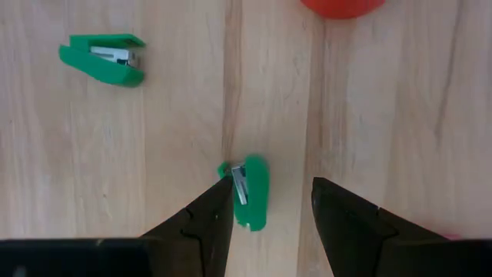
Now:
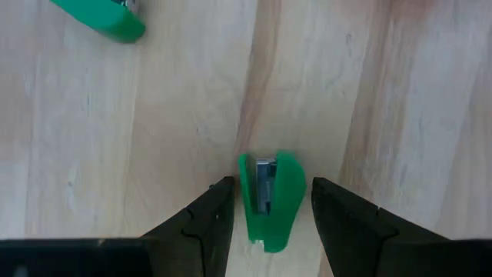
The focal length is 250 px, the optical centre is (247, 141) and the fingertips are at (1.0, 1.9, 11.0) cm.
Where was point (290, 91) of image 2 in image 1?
[257, 107]
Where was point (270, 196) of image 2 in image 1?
[247, 190]
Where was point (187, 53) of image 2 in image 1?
[178, 88]
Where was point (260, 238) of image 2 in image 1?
[246, 221]
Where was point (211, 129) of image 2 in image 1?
[202, 143]
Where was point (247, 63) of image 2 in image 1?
[222, 90]
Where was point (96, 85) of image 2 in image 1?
[114, 120]
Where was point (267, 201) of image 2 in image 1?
[245, 194]
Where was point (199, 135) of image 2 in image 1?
[194, 149]
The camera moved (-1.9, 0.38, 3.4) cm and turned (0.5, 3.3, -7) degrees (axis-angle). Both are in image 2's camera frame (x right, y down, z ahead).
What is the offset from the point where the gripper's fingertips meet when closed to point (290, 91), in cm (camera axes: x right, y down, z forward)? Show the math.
In image 1: (257, 107)
Lens distortion: small
Without the rotation = (257, 107) rotated by (-0.5, -3.3, 7) degrees = (247, 110)
Disparity in x = 247 - 290 = -43 px
Pixels from centre = 247 - 247 = 0 px
Depth = (focal length * move right - pixels from centre * move ahead) / disparity = (250 * (-1.9) - 0 * 3.4) / (-43) = (-475 - 0) / (-43) = -475 / (-43) = 11.0 cm
Right of the camera = (x - centre x) * depth / focal length = (290 - 247) * 11.0 / 250 = 1.9 cm
Down from the camera = (y - centre y) * depth / focal length = (91 - 141) * 11.0 / 250 = -2.2 cm
From the fingertips = (right, down, depth) - fingertips = (1.9, -2.2, 11.0) - (1.0, 1.9, 11.0) = (0.9, -4.1, 0.0) cm
Would closing now pinch that exact spot? no
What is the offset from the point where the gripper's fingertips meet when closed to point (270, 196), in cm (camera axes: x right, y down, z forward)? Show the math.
In image 1: (247, 190)
Lens distortion: small
Without the rotation = (247, 190) rotated by (-0.5, -3.3, 7) degrees = (226, 191)
Disparity in x = 226 - 270 = -44 px
Pixels from centre = 226 - 247 = -21 px
Depth = (focal length * move right - pixels from centre * move ahead) / disparity = (250 * (-1.9) - (-21) * 3.4) / (-44) = (-475 - (-71.4)) / (-44) = -403.6 / (-44) = 9.2 cm
Right of the camera = (x - centre x) * depth / focal length = (270 - 247) * 9.2 / 250 = 0.8 cm
Down from the camera = (y - centre y) * depth / focal length = (196 - 141) * 9.2 / 250 = 2.0 cm
From the fingertips = (right, down, depth) - fingertips = (0.8, 2.0, 9.2) - (1.0, 1.9, 11.0) = (-0.2, 0.1, -1.8) cm
Would closing now pinch that exact spot? yes
